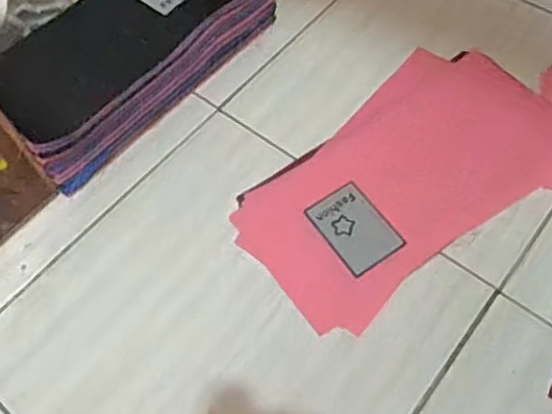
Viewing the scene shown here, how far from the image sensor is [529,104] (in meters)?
0.786

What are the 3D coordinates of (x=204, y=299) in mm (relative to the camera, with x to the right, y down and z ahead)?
(-75, 96, 682)

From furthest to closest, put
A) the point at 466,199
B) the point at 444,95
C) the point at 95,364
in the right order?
the point at 444,95 → the point at 466,199 → the point at 95,364

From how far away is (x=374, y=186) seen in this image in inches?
29.03

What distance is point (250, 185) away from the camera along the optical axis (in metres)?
0.747

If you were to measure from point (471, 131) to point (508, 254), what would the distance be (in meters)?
0.175

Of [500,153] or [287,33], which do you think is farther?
[287,33]

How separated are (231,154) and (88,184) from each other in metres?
0.175

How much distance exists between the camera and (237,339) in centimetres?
65.8

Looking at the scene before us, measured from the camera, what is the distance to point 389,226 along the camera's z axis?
70.9 centimetres

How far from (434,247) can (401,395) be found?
16.3 cm

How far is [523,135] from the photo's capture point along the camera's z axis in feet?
2.522

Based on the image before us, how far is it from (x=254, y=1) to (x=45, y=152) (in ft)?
1.059

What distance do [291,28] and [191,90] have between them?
0.168 metres

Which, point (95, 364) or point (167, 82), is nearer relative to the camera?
point (95, 364)

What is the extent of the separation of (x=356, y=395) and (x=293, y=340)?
0.266ft

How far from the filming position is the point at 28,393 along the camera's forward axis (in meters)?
0.653

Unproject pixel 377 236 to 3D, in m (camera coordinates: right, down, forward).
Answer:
(0.112, 0.031, 0.701)

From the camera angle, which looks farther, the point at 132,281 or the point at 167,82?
the point at 167,82

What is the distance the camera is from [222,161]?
2.516 ft

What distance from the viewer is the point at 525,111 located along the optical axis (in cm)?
78.2

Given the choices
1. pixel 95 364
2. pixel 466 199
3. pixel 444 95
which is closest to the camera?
pixel 95 364

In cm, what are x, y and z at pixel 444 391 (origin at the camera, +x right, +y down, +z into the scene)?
(15.9, 17.3, 61.4)
